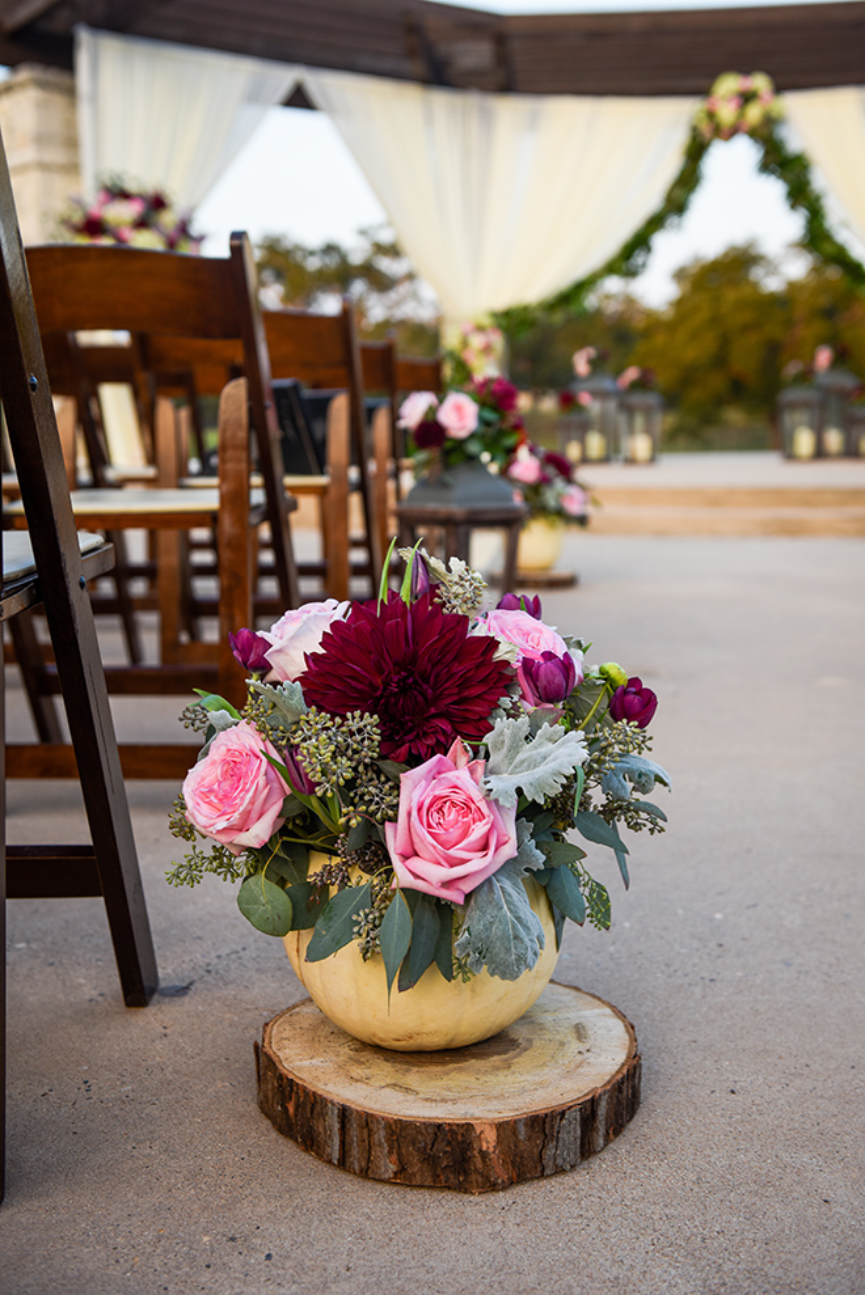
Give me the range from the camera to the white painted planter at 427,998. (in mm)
1481 millimeters.
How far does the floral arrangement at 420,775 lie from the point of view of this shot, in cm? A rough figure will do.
141 centimeters.
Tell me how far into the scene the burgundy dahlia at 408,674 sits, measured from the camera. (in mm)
1437 millimeters.
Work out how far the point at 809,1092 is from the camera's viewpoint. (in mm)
1584 millimeters.
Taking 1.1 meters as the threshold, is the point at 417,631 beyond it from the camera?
Yes.
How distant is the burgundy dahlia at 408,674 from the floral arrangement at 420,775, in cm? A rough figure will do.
9 centimeters.
